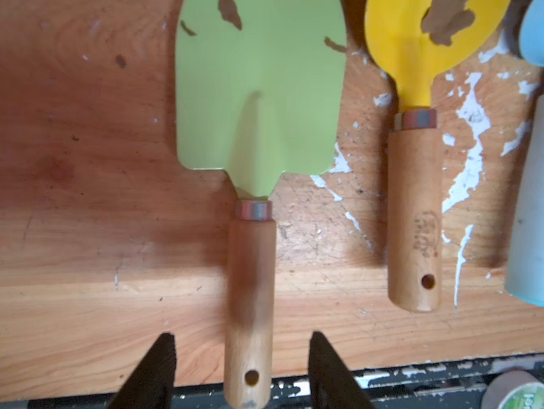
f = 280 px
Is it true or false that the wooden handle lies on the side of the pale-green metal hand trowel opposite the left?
true
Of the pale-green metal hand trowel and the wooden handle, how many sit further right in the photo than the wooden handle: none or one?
none
